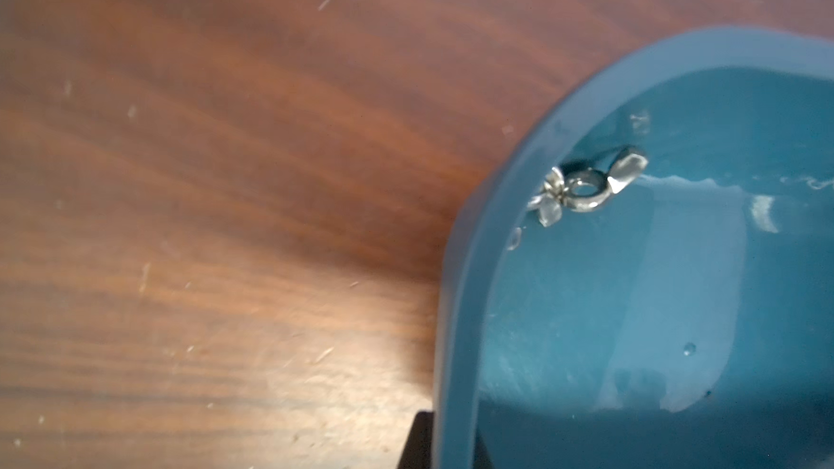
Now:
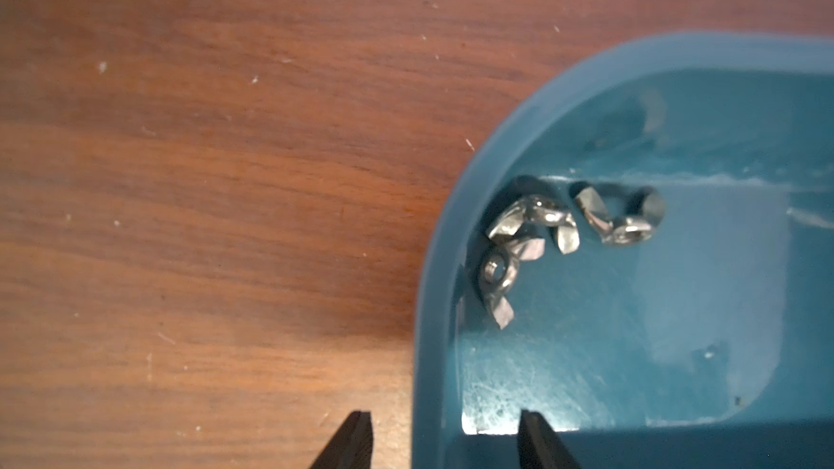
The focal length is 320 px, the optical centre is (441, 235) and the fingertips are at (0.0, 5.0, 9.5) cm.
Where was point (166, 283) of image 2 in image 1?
[181, 192]
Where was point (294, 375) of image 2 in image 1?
[303, 310]
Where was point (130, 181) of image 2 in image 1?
[158, 70]
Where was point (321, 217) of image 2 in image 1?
[363, 163]
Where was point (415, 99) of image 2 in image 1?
[473, 76]
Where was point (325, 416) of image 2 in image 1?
[326, 352]
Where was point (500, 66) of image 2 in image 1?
[548, 68]
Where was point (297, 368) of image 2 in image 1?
[308, 304]
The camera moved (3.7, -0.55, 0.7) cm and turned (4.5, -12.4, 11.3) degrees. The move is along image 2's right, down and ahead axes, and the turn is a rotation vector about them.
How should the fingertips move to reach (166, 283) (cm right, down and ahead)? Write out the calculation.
Same point in image 1: (181, 192)
Lens distortion: small
Without the rotation = (181, 192) rotated by (-4.5, 12.4, -11.3) degrees = (280, 260)
Shift in x = 280 - 166 = 114 px
Pixels from centre = 280 - 441 = -161 px
Depth = (focal length * move right - pixels from centre * move ahead) / shift = (320 * 3.7 - (-161) * 0.7) / 114 = (1184 - (-112.7)) / 114 = 1296.7 / 114 = 11.4 cm
Right of the camera = (x - centre x) * depth / focal length = (166 - 441) * 11.4 / 320 = -9.8 cm
Down from the camera = (y - centre y) * depth / focal length = (283 - 235) * 11.4 / 320 = 1.7 cm
From the fingertips = (right, down, depth) - fingertips = (-9.8, 1.7, 11.4) - (0.0, 5.0, 9.5) = (-9.8, -3.3, 1.9) cm
If I closed now, would that point be between the fingertips? no
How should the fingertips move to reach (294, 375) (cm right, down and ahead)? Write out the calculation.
Same point in image 1: (303, 310)
Lens distortion: small
Without the rotation = (303, 310) rotated by (-4.5, 12.4, -11.3) degrees = (395, 350)
Shift in x = 395 - 294 = 101 px
Pixels from centre = 395 - 441 = -46 px
Depth = (focal length * move right - pixels from centre * move ahead) / shift = (320 * 3.7 - (-46) * 0.7) / 101 = (1184 - (-32.2)) / 101 = 1216.2 / 101 = 12.0 cm
Right of the camera: about -5.5 cm
Down from the camera: about 4.9 cm
From the fingertips = (right, down, depth) - fingertips = (-5.5, 4.9, 12.0) - (0.0, 5.0, 9.5) = (-5.5, -0.1, 2.5) cm
If I closed now, would that point be between the fingertips? no
